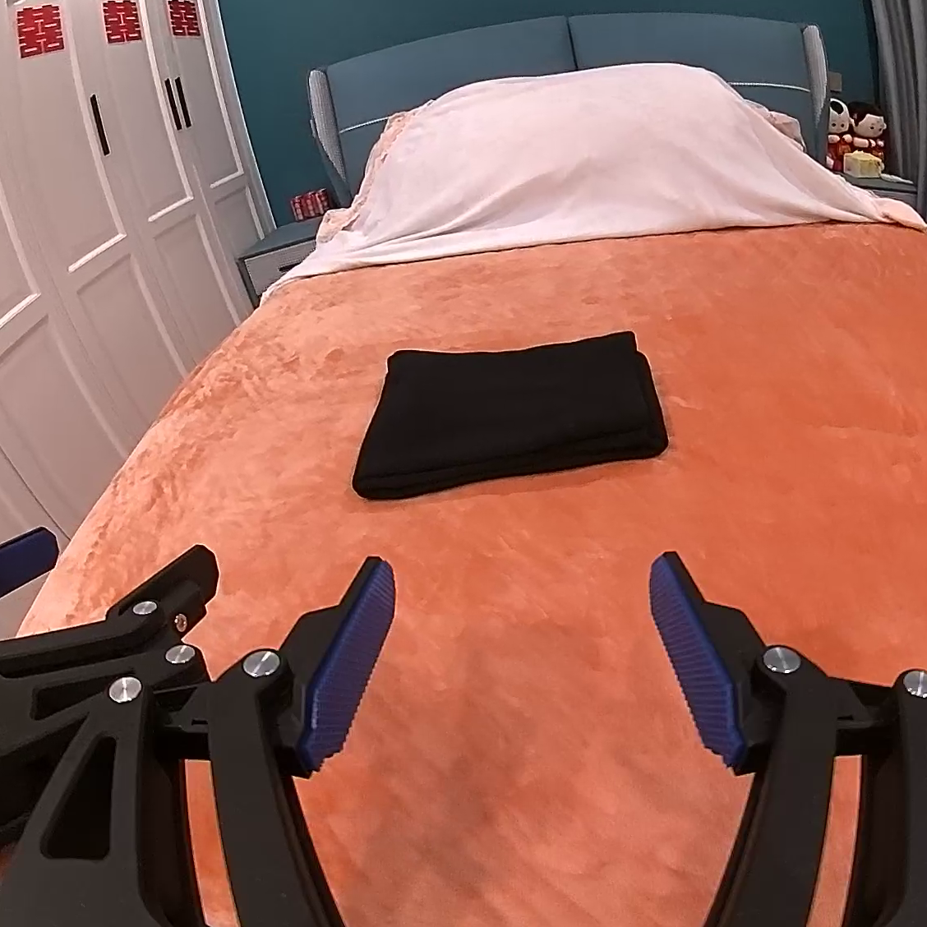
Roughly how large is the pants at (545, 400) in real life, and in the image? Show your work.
Actual size ≈ 31.2 cm
Edge pixels: (367, 430), (654, 383)
Size in pixels = sqrt((654 - 367)^2 + (430 - 383)^2) = 291 px
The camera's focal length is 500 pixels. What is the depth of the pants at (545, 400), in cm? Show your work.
Distance from the camera = focal length * actual size / size in pixels = 500 * 31.2 / 291 = 53.6 cm
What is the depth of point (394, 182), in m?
1.21
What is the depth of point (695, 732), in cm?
26.5
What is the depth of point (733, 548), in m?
0.37
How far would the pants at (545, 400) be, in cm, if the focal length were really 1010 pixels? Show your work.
Distance from the camera = focal length * actual size / size in pixels = 1010 * 31.2 / 291 = 108.3 cm
